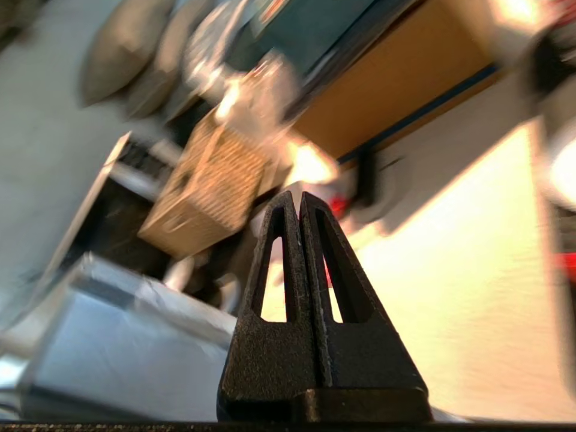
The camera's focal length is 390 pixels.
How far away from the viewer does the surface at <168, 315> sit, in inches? 8.6 inches
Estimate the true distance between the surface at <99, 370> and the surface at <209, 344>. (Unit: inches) 2.5 inches
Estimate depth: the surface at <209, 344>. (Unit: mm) 231 millimeters
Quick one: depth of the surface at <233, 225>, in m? 0.822 meters
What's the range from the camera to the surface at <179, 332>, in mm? 222 millimeters
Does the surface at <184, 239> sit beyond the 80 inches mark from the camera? no
